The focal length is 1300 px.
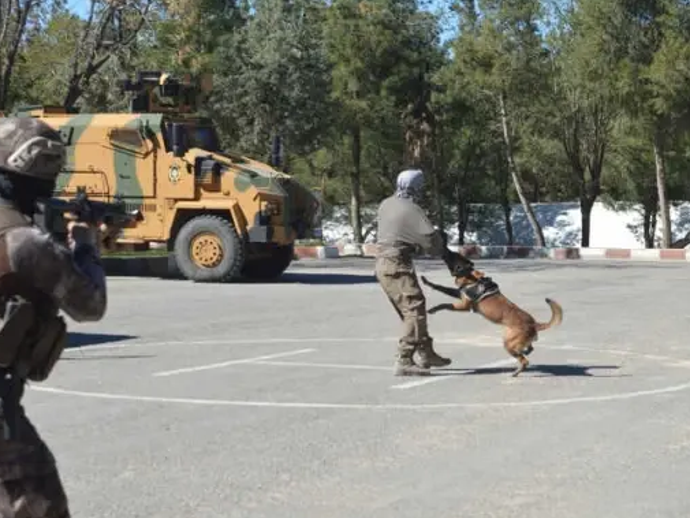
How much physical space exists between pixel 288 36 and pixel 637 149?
12.9 metres

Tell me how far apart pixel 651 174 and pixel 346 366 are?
3333cm

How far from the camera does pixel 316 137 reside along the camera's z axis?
1434 inches

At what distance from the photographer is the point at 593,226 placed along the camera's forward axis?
144ft

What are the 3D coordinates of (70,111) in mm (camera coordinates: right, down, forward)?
(-4823, -2593, 22798)

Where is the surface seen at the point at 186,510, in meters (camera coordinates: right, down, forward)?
(-0.71, 1.12, 5.81)

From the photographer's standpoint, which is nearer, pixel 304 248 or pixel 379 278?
pixel 379 278

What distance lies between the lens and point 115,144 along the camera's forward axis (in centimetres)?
2095

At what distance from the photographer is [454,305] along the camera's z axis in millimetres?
10228

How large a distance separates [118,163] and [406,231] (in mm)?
11880

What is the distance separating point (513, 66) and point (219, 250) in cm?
1941

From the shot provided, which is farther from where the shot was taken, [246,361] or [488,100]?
[488,100]

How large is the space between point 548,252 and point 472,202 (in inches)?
505

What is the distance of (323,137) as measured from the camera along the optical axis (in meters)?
37.2

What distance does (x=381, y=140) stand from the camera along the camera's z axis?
4191 centimetres

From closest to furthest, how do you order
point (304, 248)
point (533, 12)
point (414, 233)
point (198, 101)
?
point (414, 233), point (198, 101), point (304, 248), point (533, 12)

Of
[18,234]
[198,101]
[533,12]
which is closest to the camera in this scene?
[18,234]

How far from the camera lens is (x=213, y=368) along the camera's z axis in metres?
10.6

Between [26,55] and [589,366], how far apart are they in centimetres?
3184

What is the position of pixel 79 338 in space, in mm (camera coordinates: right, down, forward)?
(-2618, 783, 12814)

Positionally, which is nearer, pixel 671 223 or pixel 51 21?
pixel 51 21

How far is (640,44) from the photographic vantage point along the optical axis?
35.0 metres

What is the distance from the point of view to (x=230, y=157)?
21.2m
